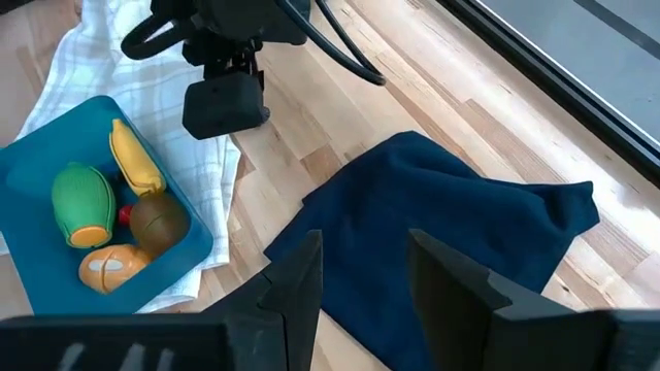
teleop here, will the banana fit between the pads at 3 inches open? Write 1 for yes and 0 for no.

1

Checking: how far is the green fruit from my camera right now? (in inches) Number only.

11.9

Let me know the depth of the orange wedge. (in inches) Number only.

11.1

